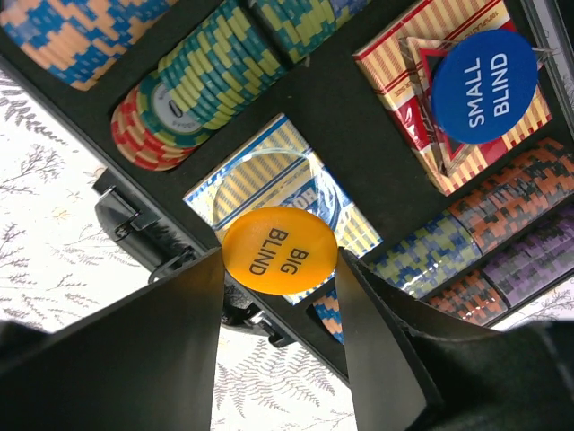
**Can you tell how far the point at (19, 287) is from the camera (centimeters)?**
25.3 cm

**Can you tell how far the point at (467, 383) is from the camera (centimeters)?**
4.9 cm

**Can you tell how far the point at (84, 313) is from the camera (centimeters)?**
26.8 cm

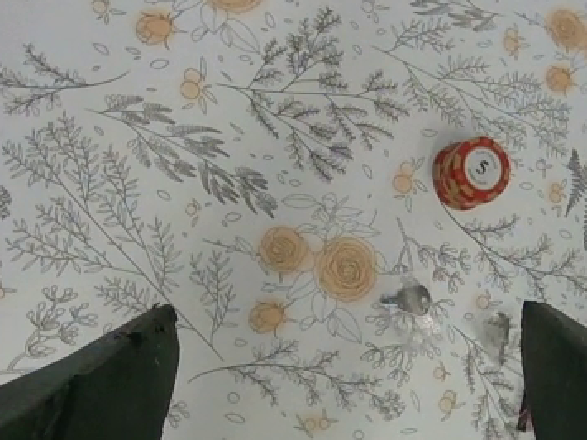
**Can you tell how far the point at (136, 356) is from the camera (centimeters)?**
12.4 cm

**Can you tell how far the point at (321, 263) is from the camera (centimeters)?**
38.3 cm

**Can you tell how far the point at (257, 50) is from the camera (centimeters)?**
38.5 cm

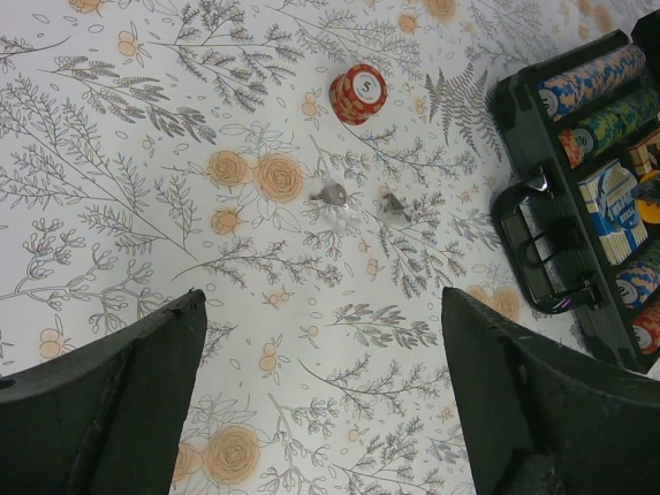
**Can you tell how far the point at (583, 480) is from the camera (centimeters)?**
6.9 cm

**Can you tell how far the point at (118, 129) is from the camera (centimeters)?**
29.6 cm

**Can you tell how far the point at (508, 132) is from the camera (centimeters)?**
45.6 cm

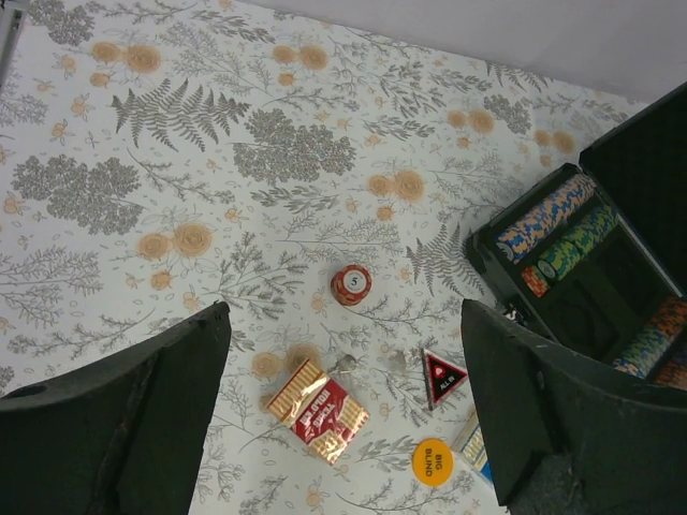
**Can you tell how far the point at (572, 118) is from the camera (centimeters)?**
67.9 cm

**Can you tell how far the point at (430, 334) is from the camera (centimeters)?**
51.1 cm

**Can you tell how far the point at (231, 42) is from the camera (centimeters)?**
54.6 cm

